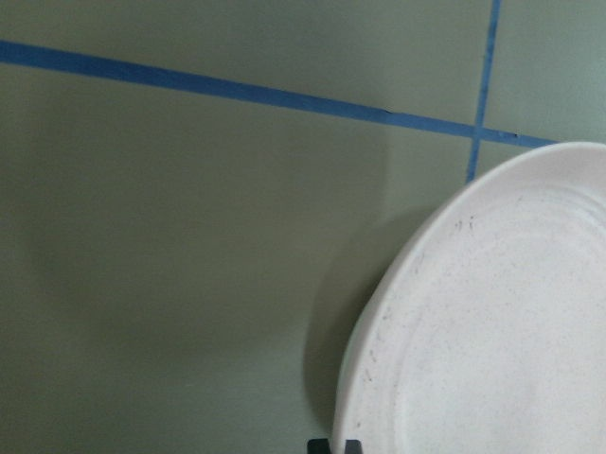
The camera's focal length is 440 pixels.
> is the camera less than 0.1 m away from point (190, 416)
no
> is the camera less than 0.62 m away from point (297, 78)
yes
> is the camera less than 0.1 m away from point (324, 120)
no
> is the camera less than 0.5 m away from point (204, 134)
yes
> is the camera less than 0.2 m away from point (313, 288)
no
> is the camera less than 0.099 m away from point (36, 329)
no
